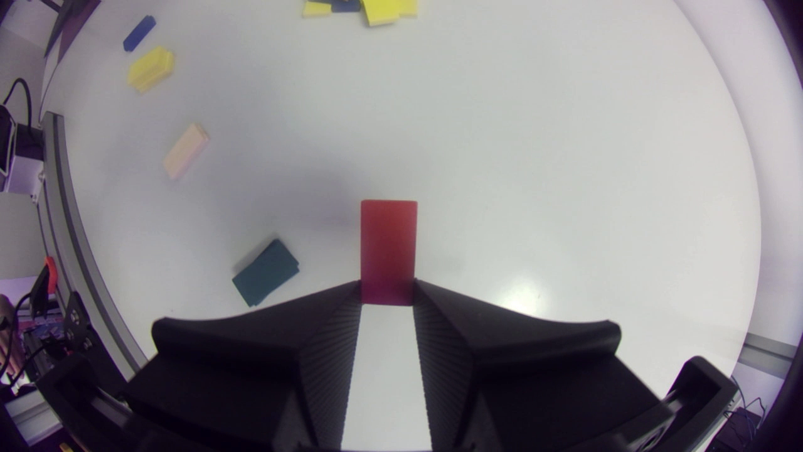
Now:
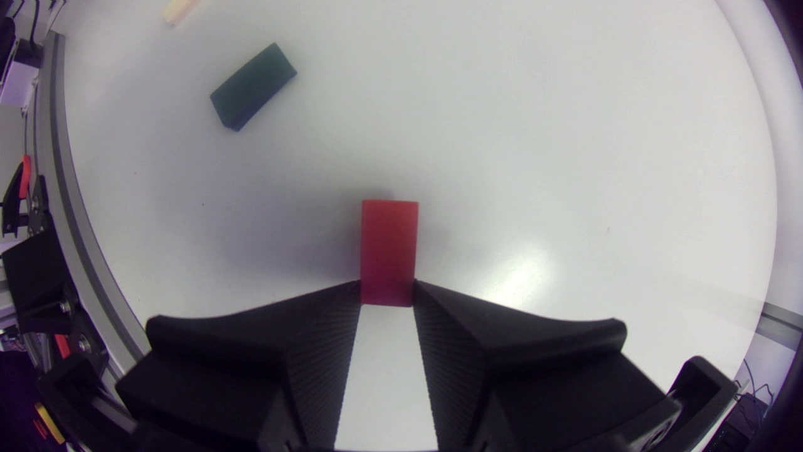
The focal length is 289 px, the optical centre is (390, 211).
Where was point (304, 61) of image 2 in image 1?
[303, 252]
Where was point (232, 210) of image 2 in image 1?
hidden
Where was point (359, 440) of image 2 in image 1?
out of view
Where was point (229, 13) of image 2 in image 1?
[228, 182]
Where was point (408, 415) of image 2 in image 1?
out of view
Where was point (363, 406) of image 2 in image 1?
out of view
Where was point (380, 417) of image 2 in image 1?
out of view
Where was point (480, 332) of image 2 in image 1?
on the gripper
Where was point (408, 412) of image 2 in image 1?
out of view
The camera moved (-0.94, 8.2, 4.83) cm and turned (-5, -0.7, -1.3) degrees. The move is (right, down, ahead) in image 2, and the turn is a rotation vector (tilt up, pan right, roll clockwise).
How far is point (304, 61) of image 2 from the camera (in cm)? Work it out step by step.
In image 1: (303, 252)
Lens distortion: too large to triangulate
Depth ≈ 12.3 cm
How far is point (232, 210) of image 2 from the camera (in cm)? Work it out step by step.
In image 1: hidden, so can't triangulate
Depth ≈ 12.7 cm
